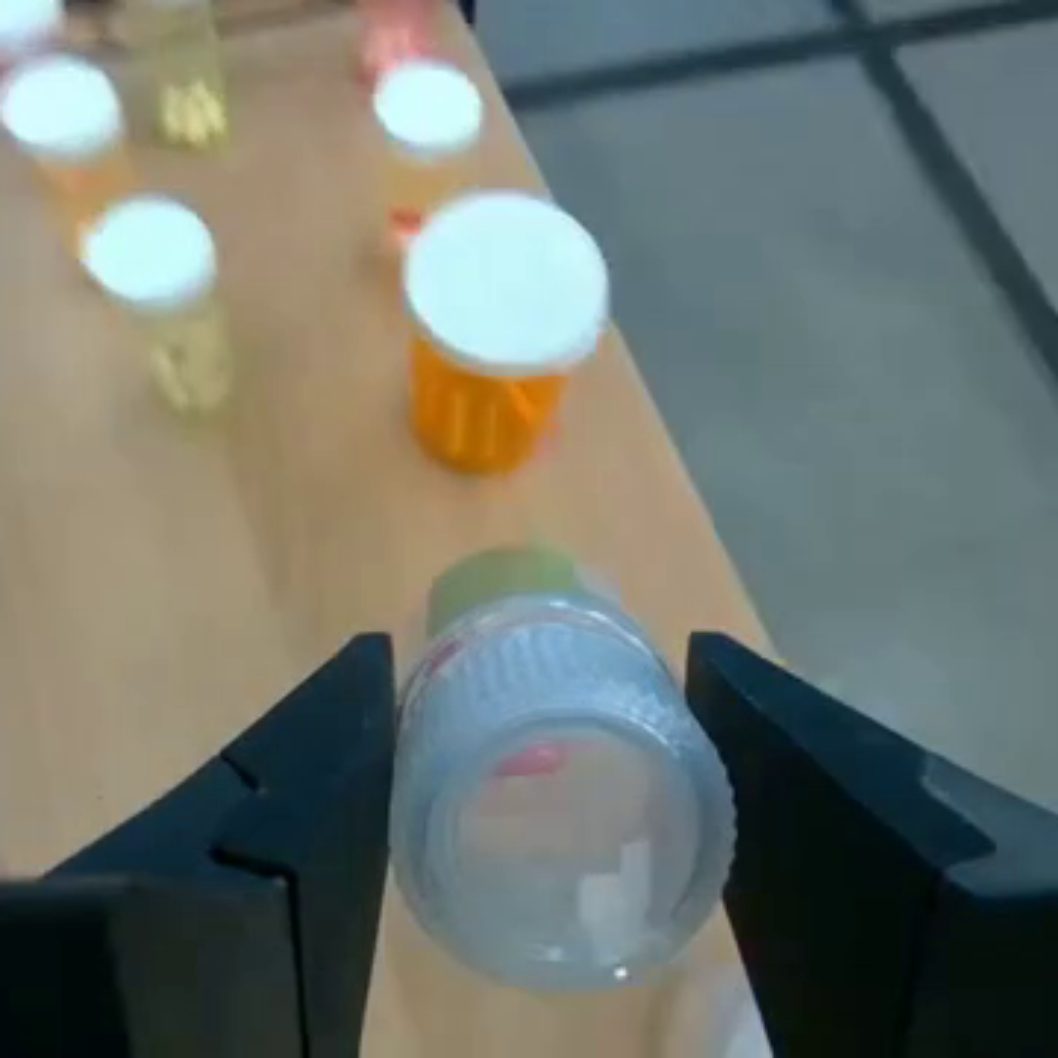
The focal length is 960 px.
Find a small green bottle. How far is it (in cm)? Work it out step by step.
Pixel: (551, 792)
Endpoints: (395, 769), (724, 769)
Size in the image = 724 − 395 = 329 px
Actual size ≈ 2.9 cm
Distance from the camera = focal length × actual size ÷ size in the image = 960 × 2.9 ÷ 329 = 8.5 cm
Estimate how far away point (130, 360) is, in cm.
26.5
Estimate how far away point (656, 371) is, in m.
1.382
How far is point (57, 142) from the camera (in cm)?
21.6
